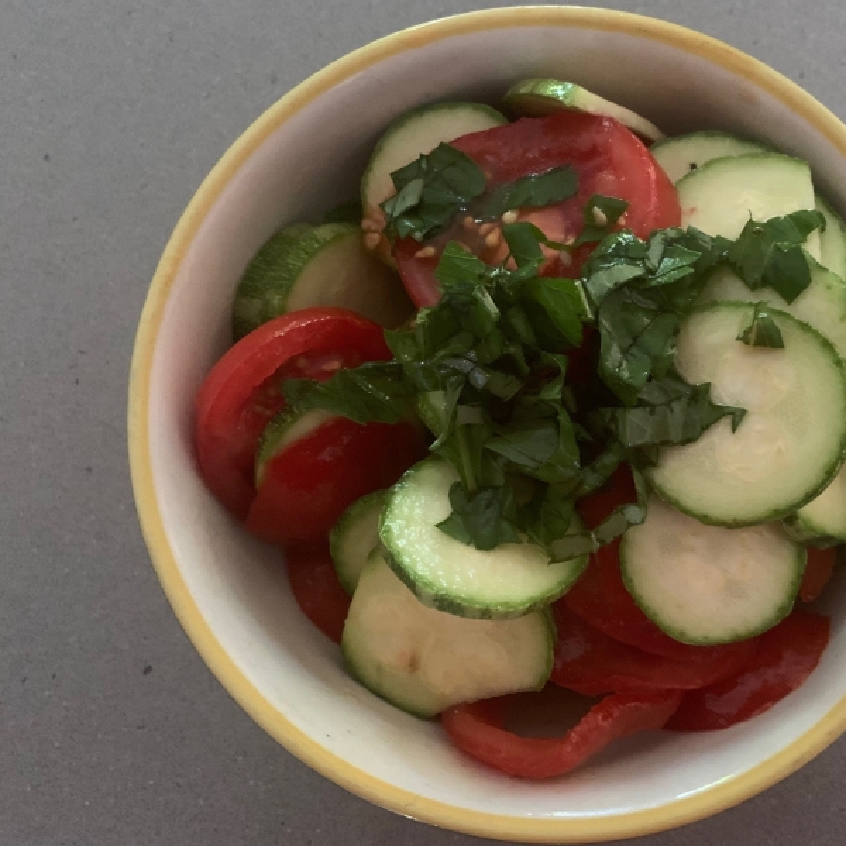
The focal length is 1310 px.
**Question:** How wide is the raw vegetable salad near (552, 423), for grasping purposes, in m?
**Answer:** The raw vegetable salad near (552, 423): about 0.115 metres.

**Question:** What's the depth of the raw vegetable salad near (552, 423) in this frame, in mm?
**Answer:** Around 224 millimetres.

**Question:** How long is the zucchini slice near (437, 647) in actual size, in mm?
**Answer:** Looks like 38 millimetres.

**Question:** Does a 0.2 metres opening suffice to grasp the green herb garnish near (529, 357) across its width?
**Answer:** Yep

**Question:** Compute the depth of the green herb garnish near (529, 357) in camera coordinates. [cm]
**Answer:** Around 22.8 centimetres.

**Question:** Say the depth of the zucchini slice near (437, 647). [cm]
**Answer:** Looks like 23.8 centimetres.

